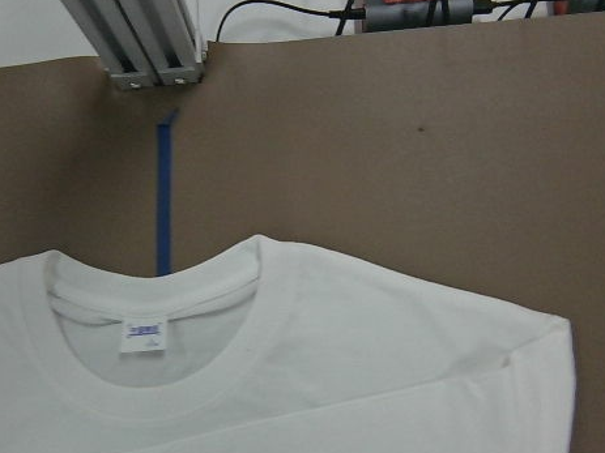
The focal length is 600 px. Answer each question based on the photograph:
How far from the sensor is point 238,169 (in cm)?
43.2

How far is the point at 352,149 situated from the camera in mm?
433

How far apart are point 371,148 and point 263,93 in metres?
0.09

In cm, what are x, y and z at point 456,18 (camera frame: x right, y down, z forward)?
(13.1, -17.8, 52.2)

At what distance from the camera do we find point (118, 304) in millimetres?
413

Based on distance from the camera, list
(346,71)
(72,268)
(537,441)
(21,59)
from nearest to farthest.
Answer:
(537,441)
(72,268)
(346,71)
(21,59)

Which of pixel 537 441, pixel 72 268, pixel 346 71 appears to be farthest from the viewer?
pixel 346 71

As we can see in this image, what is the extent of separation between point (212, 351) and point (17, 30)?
15.39 inches

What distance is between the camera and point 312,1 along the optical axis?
571mm

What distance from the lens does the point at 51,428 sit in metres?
0.40

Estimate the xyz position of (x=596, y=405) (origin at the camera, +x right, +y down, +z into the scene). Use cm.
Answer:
(18.6, 11.3, 39.3)

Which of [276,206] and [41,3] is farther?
[41,3]

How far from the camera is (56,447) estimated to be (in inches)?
15.49

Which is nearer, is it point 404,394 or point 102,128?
point 404,394

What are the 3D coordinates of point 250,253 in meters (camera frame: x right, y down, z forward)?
(-0.036, 0.019, 0.419)

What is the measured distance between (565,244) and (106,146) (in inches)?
12.94

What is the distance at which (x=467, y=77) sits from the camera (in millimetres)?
443

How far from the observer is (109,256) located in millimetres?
421

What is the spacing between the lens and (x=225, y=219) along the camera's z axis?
1.393ft

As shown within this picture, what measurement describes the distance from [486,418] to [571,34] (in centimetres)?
27.9

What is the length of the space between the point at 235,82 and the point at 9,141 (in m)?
0.17

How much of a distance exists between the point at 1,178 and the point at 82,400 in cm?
17.3

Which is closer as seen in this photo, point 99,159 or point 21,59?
point 99,159
